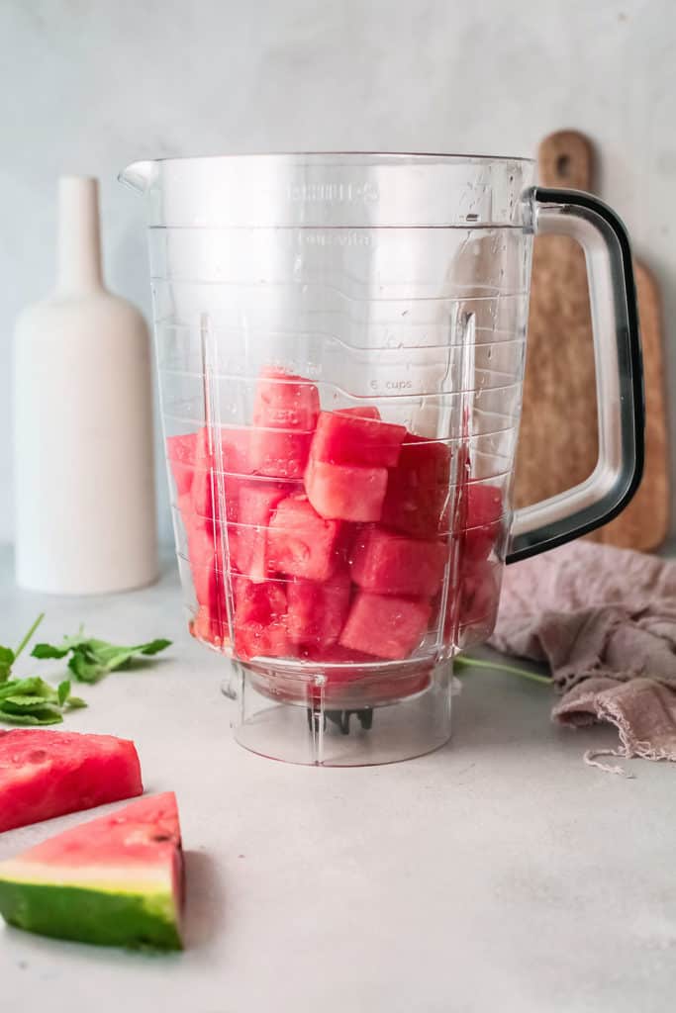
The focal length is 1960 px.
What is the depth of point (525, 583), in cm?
97.9
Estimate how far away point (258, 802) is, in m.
0.729
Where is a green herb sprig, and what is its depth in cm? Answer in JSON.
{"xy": [96, 656], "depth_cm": 87.3}
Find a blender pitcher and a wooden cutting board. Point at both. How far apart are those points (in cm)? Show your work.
Blender pitcher: at (364, 421), depth ~ 71.5 cm
Wooden cutting board: at (573, 371), depth ~ 110.5 cm
Offset across the image ~ 13.1 cm
Depth offset = 110.5 - 71.5 = 39.0 cm
Straight-line distance = sqrt(offset across the image**2 + depth offset**2) = sqrt(13.1**2 + 39.0**2) = 41.1 cm
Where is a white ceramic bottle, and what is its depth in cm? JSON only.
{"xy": [84, 422], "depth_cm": 101.4}
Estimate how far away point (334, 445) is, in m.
0.711
